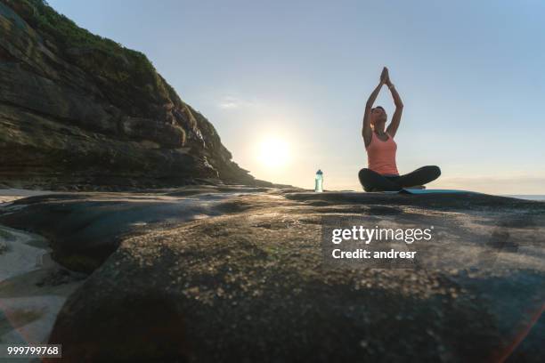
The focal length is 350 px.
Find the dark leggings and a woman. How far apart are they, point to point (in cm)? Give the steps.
Dark leggings: at (397, 180), depth ≈ 368.1 cm
Woman: at (387, 148), depth ≈ 388.1 cm
Gap across the image ≈ 36.0 cm
Depth gap = 388.1 - 368.1 = 20.0 cm
Distance = sqrt(gap across the image^2 + depth gap^2) = sqrt(36.0^2 + 20.0^2) = 41.2 cm
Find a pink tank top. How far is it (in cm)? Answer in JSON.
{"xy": [382, 156], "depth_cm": 387.2}
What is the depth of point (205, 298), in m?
1.281
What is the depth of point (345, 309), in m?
1.214
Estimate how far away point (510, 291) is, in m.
1.248
